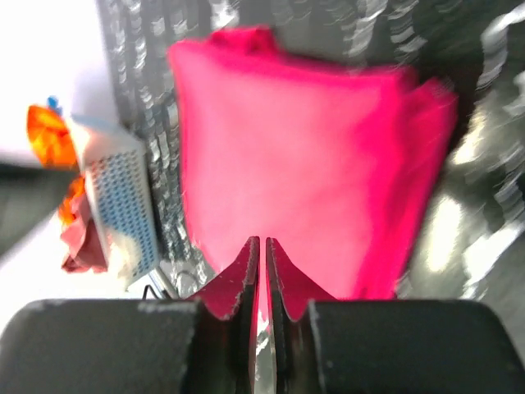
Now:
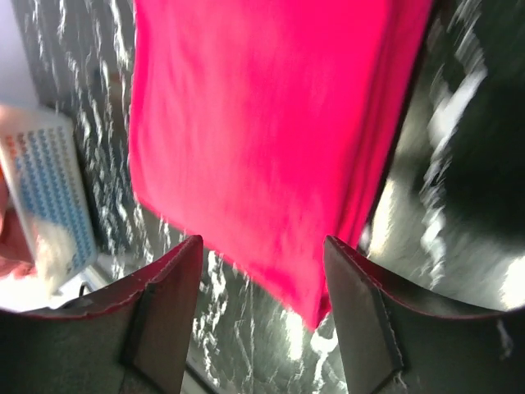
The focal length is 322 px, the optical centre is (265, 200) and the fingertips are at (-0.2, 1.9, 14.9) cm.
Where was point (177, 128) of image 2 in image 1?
[225, 194]
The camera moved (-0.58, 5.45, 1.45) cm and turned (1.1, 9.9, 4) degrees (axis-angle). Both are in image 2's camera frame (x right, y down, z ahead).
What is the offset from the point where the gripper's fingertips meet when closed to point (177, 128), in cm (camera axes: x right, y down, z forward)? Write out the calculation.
Match in image 1: (225, 194)
Lens distortion: small
Corrected for the turn = (225, 194) rotated by (-1.1, -9.9, -4) degrees = (167, 205)
Parallax in y = 205 - 128 = 77 px
Pixels from centre = 205 - 200 = 5 px
Depth = (focal length * move down - pixels from centre * move ahead) / parallax = (322 * 5.45 - 5 * 1.45) / 77 = (1754.9 - 7.25) / 77 = 1747.65 / 77 = 22.7 cm
Right of the camera = (x - centre x) * depth / focal length = (177 - 265) * 22.7 / 322 = -6.2 cm
Down from the camera = (y - centre y) * depth / focal length = (128 - 200) * 22.7 / 322 = -5.1 cm
Offset = (right, down, depth) - fingertips = (-6.2, -5.1, 22.7) - (-0.2, 1.9, 14.9) = (-6.0, -7.0, 7.8) cm
If I closed now, would that point be between the fingertips? no
